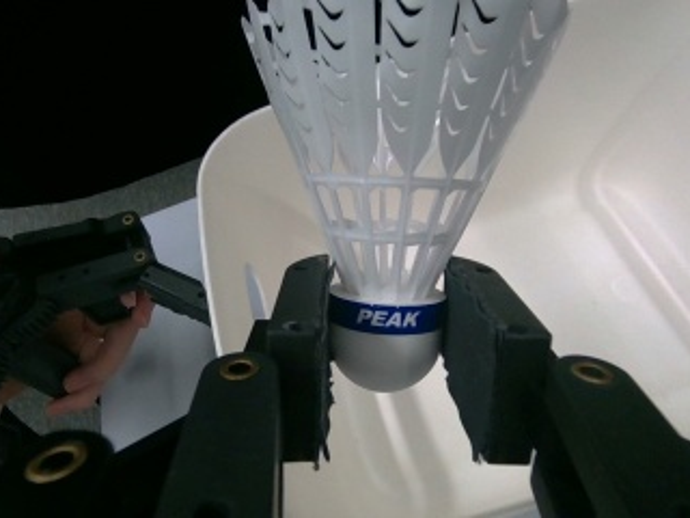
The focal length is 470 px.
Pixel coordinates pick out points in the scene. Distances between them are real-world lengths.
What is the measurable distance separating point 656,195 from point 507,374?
0.287 m

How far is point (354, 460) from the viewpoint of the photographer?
0.858ft

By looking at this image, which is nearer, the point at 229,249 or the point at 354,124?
the point at 354,124

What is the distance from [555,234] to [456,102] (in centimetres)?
28.0

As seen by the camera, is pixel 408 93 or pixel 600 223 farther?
pixel 600 223

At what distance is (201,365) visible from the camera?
1.008 ft

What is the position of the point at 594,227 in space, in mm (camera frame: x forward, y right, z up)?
(310, 164, 21)

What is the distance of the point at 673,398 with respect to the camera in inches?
10.01

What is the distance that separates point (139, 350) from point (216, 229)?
0.576 ft

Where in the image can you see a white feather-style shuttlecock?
(391, 195)

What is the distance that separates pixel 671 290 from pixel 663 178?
0.224ft

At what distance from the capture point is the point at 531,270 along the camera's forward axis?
30.4cm

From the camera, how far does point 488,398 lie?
7.2cm

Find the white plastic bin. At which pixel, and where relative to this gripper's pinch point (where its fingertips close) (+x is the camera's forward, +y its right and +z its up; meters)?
(639, 216), offset (0.189, 0.181, 0.036)

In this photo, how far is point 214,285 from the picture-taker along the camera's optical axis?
0.563 feet

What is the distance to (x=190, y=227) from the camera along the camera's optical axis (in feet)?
1.194

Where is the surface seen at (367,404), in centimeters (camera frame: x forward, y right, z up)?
(27.4, 1.3, -8.5)

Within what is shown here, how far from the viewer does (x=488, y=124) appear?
65 mm
